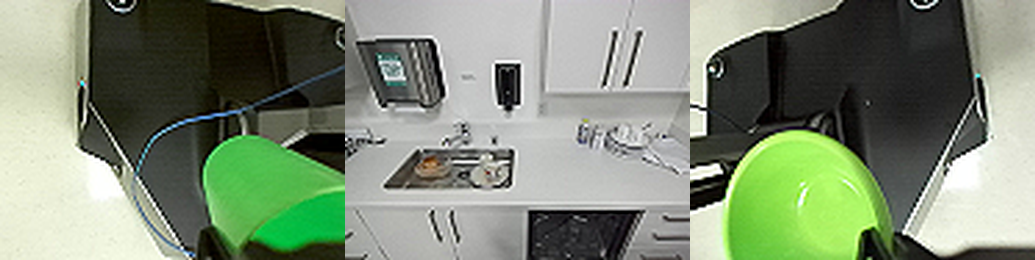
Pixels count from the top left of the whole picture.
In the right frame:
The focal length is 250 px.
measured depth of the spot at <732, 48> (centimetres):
63
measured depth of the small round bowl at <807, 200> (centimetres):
19
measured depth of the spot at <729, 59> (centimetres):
63
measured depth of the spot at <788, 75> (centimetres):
59
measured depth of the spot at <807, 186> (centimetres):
19
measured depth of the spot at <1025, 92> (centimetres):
64
